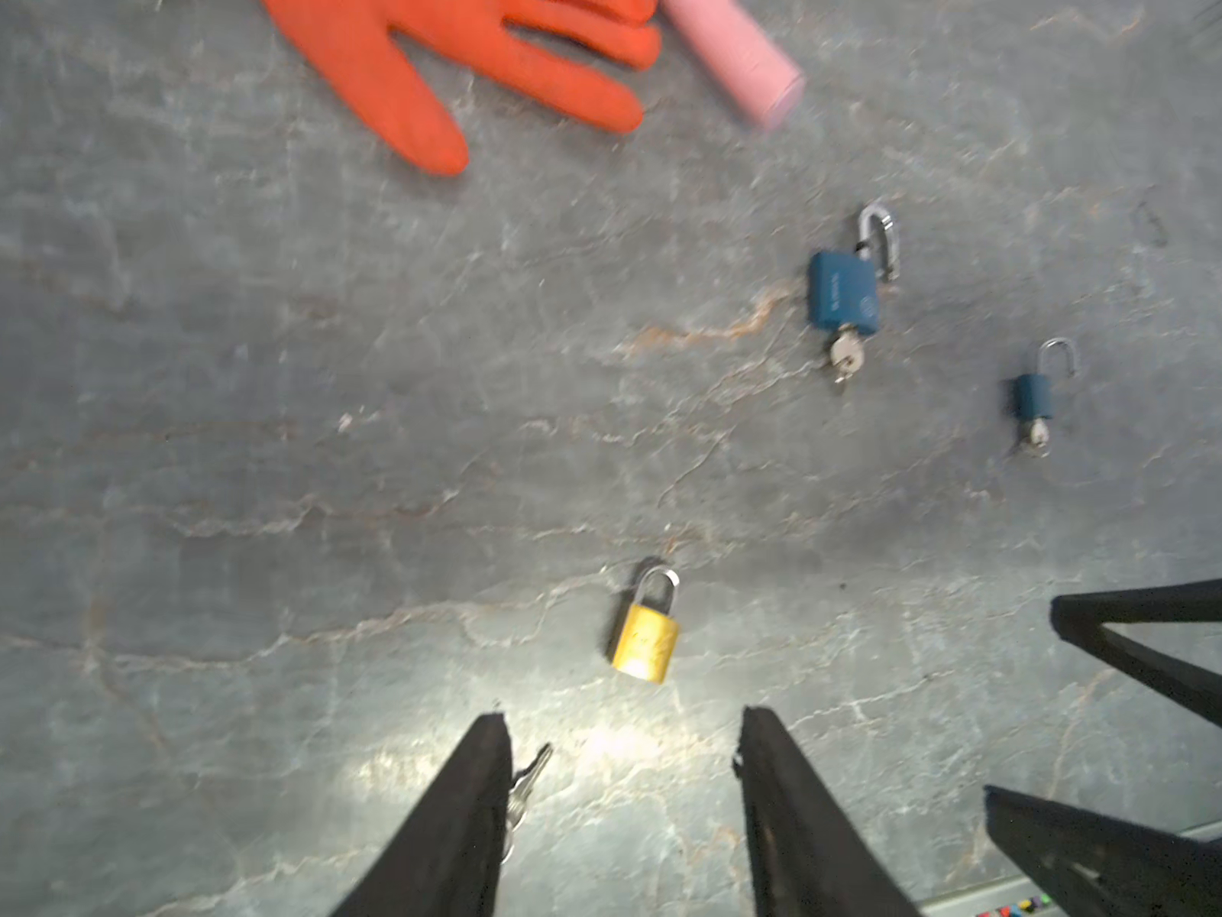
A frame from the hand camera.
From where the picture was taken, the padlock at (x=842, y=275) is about 26.0 cm away.
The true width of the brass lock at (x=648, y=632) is 2.3 cm.
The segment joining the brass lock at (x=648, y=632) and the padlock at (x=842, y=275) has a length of 19.0 cm.
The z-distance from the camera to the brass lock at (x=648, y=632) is 20.8 cm.
